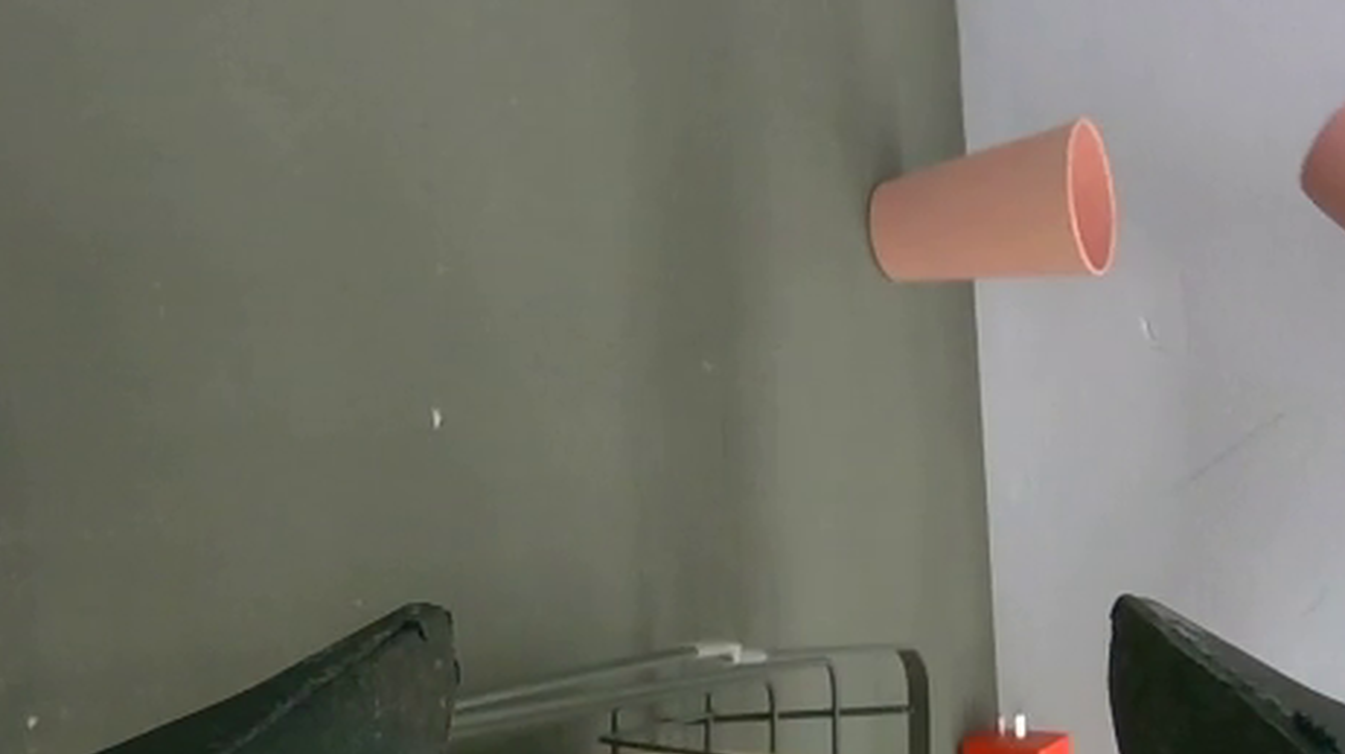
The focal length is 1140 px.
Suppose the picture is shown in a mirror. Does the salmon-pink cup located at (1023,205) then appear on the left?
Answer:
yes
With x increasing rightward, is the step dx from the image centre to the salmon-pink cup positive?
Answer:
yes
